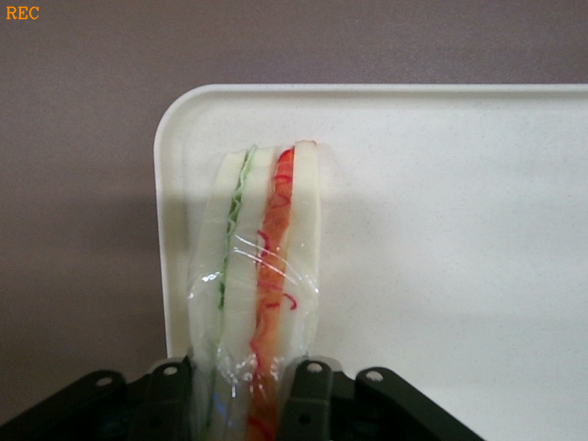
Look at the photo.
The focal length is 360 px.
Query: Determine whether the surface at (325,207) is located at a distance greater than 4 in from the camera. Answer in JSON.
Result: {"answer": true}
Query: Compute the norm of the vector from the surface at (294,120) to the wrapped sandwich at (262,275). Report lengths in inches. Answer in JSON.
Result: {"answer_in": 4}
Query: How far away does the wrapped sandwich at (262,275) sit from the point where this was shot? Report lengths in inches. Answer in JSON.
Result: {"answer_in": 5}
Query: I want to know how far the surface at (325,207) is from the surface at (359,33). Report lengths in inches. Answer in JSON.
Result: {"answer_in": 4}
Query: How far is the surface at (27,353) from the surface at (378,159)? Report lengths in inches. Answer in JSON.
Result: {"answer_in": 10}
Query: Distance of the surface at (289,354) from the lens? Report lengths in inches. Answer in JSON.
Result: {"answer_in": 5}
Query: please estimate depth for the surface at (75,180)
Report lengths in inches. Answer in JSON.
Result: {"answer_in": 8}
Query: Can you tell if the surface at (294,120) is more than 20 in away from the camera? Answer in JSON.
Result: {"answer": false}
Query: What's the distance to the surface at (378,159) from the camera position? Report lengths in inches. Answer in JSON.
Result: {"answer_in": 7}
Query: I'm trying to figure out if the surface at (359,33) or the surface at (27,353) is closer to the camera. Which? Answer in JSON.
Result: {"answer": "surface at (359,33)"}
